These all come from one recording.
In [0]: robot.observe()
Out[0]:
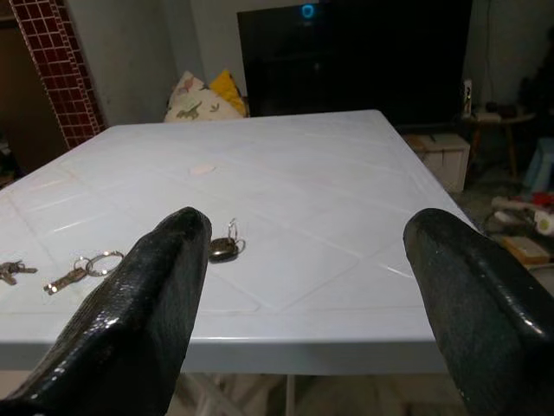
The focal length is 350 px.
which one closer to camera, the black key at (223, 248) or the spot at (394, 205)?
the black key at (223, 248)
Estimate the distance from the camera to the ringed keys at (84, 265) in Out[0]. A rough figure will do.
40 cm
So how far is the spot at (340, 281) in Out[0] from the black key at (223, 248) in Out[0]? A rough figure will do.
13 cm
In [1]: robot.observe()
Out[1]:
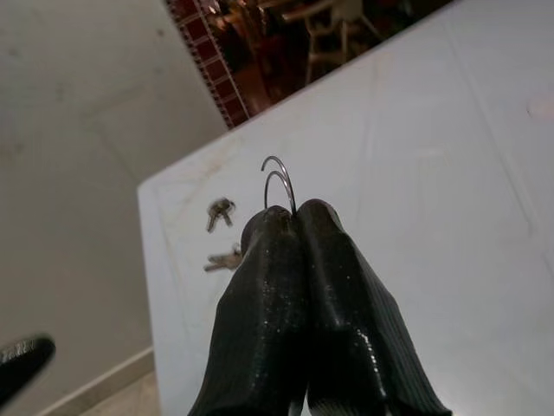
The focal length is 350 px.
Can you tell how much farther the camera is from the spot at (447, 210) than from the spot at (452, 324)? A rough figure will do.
7 cm
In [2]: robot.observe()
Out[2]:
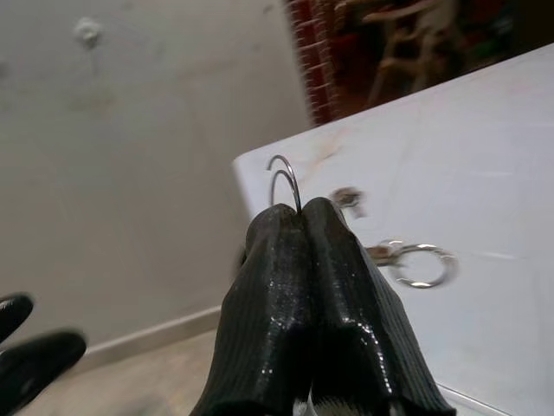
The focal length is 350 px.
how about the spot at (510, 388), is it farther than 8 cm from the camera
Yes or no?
yes
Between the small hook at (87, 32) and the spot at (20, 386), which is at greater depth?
the small hook at (87, 32)
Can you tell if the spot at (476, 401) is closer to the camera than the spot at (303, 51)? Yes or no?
yes
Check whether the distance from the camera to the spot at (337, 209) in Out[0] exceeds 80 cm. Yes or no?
no
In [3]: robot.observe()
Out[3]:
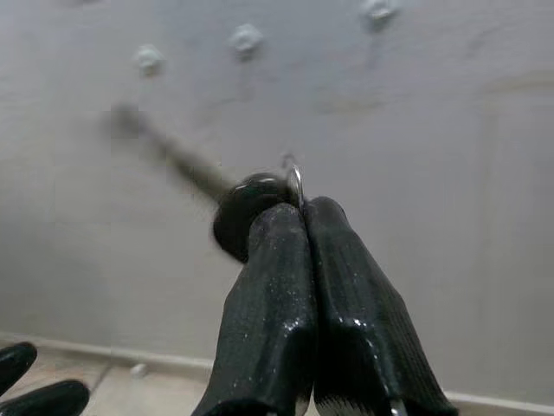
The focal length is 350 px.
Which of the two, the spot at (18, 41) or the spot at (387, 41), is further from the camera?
the spot at (18, 41)
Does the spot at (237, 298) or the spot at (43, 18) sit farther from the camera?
the spot at (43, 18)
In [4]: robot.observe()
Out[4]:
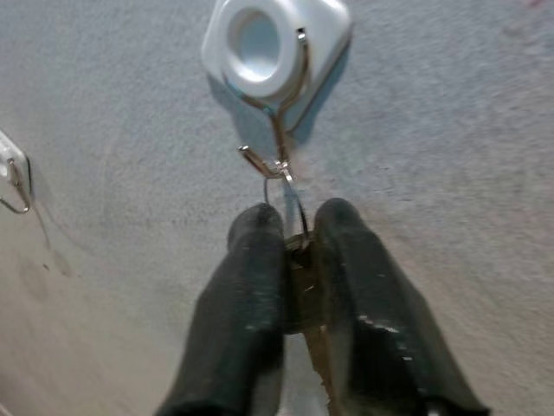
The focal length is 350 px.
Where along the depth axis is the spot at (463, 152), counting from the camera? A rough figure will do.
9 cm
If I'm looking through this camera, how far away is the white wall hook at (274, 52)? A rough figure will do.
10 cm
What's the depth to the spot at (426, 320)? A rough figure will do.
6 cm
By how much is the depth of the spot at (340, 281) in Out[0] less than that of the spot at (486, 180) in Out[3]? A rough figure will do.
28 cm
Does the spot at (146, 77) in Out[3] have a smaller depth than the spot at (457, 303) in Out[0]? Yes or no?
no
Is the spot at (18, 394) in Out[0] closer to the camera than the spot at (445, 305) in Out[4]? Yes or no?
yes
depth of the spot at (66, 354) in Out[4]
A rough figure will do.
40 cm
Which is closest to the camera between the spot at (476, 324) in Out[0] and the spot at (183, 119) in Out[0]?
the spot at (476, 324) in Out[0]
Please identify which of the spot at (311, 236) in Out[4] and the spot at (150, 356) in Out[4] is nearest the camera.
the spot at (311, 236) in Out[4]
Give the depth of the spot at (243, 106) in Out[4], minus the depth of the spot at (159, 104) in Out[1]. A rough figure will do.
-77 cm
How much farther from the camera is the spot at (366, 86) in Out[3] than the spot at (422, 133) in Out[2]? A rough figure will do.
18 cm
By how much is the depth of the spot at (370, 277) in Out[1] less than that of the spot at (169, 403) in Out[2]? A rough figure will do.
95 cm
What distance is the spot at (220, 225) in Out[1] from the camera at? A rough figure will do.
36 cm
